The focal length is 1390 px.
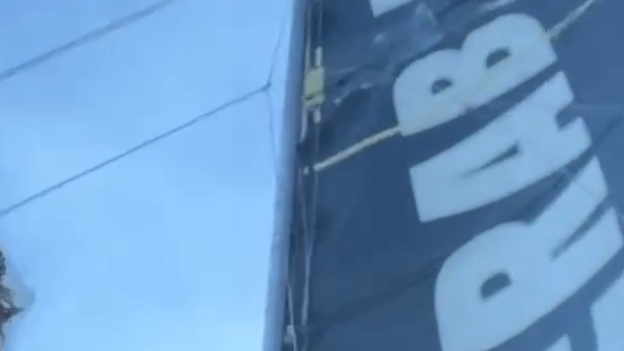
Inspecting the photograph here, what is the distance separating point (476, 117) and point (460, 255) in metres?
0.29

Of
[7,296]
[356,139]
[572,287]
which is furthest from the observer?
[356,139]

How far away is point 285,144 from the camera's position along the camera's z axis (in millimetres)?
2012

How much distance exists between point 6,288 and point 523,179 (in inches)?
54.0

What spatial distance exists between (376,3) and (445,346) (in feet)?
2.11

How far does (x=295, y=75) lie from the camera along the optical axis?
6.81ft

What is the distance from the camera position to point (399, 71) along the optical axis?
2.09 meters

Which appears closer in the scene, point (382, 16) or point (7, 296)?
point (7, 296)

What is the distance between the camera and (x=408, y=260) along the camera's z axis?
1.88 metres

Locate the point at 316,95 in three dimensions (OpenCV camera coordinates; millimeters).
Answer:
(7, -120, 2072)

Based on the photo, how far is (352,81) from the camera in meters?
2.09

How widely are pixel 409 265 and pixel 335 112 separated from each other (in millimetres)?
299

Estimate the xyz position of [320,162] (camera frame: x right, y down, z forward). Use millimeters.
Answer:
(12, -19, 1996)

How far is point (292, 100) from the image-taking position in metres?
2.05

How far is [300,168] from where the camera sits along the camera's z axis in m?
1.98

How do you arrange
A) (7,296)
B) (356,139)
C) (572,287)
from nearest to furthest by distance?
(7,296)
(572,287)
(356,139)

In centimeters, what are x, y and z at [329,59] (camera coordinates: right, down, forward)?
(3, -18, 214)

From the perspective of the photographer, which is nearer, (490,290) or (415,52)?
(490,290)

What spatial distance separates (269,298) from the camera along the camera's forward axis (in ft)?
6.04

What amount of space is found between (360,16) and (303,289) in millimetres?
522

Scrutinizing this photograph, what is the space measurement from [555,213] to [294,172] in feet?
1.30

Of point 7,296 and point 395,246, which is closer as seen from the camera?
point 7,296

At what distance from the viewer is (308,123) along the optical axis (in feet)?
6.65
